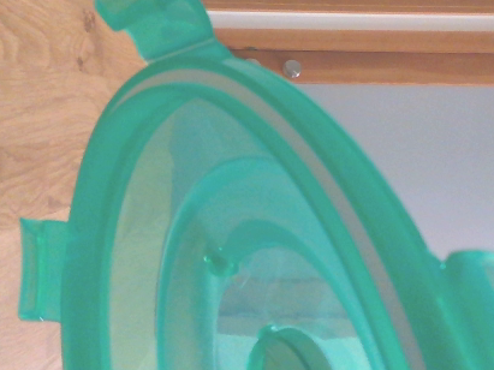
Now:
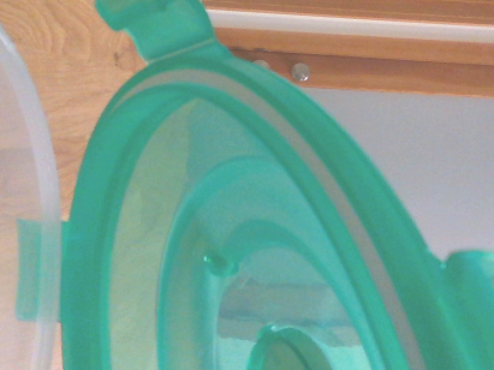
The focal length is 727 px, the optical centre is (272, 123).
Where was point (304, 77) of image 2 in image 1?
[296, 73]
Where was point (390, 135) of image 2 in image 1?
[384, 128]
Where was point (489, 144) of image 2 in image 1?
[484, 133]
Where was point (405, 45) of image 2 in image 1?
[395, 37]
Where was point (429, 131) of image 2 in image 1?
[423, 122]
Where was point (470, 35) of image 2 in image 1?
[459, 24]
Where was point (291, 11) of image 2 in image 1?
[279, 9]
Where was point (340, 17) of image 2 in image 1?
[328, 12]
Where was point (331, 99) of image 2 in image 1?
[323, 94]
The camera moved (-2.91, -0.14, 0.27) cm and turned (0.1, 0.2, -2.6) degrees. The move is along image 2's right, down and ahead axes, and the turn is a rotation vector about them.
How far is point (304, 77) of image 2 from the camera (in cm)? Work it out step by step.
In image 1: (296, 73)
Lens distortion: small
Without the rotation = (296, 73) rotated by (-0.1, -0.2, 2.6) degrees = (296, 75)
Parallax in x = 296 − 304 = -8 px, too small to triangulate
Depth by eye ≈ 261.4 cm
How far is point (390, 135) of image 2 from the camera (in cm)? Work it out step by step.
In image 1: (384, 128)
Lens distortion: small
Without the rotation = (384, 128) rotated by (-0.1, -0.2, 2.6) degrees = (381, 134)
Parallax in x = 381 − 390 = -9 px, too small to triangulate
Depth by eye ≈ 260.4 cm
